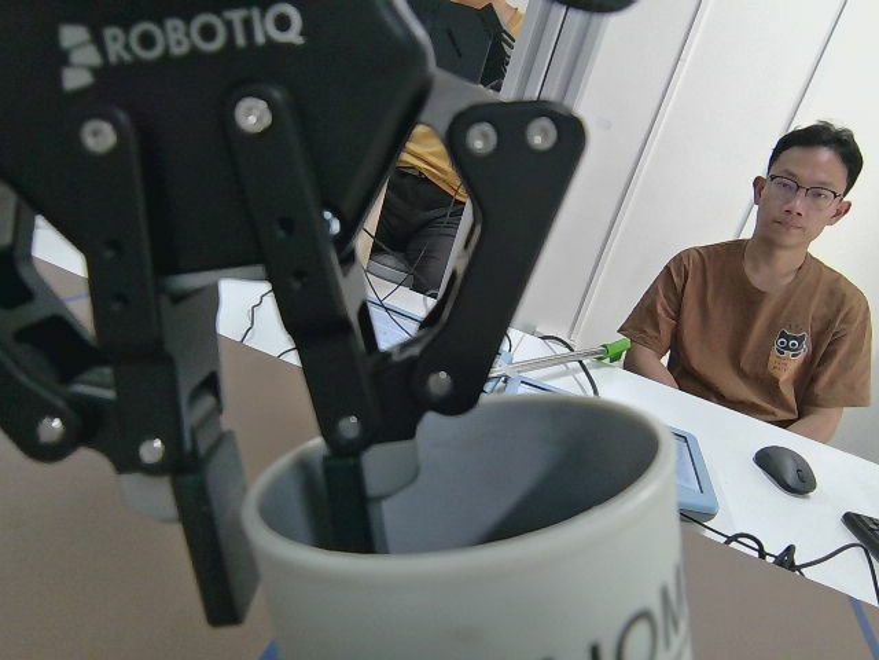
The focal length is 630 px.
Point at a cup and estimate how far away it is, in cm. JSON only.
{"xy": [517, 473], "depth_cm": 16.2}
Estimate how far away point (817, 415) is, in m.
1.425
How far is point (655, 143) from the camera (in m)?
2.263
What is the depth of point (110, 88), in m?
0.098
